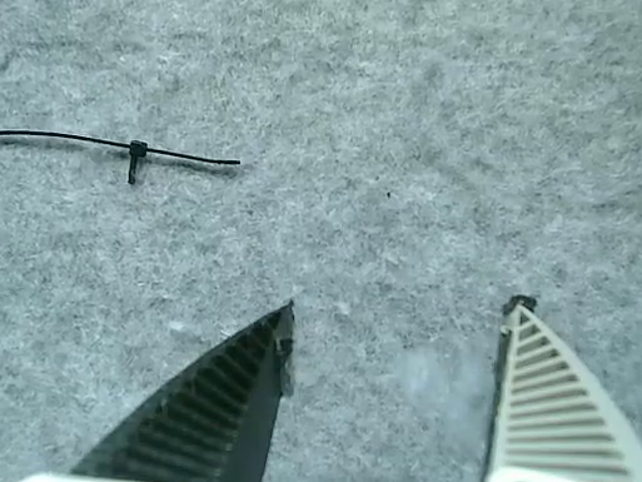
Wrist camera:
ok so the surface at 392,472 and the surface at 18,177, which one is further away from the camera in this shot
A. the surface at 392,472
B. the surface at 18,177
Answer: B.
Camera-to-surface at 214,432 range?
A. 9.3 cm
B. 24.5 cm
C. 15.1 cm
D. 39.8 cm
Answer: A.
Between the surface at 243,366 and the surface at 489,102, what's closest to the camera?
A. the surface at 243,366
B. the surface at 489,102
Answer: A.
Find out if the surface at 572,344 is farther than 40 cm from the camera
A. No
B. Yes
Answer: A.
What's the depth of the surface at 466,481 in this frame?
A. 10.8 cm
B. 16.3 cm
C. 24.7 cm
D. 7.1 cm
Answer: B.
Say how far the surface at 572,344 is from the surface at 243,366.
A. 5.8 cm
B. 10.2 cm
C. 31.5 cm
D. 17.9 cm
Answer: B.
So how far is the surface at 466,481 from the surface at 489,102?
A. 6.3 cm
B. 11.2 cm
C. 19.8 cm
D. 35.1 cm
Answer: B.
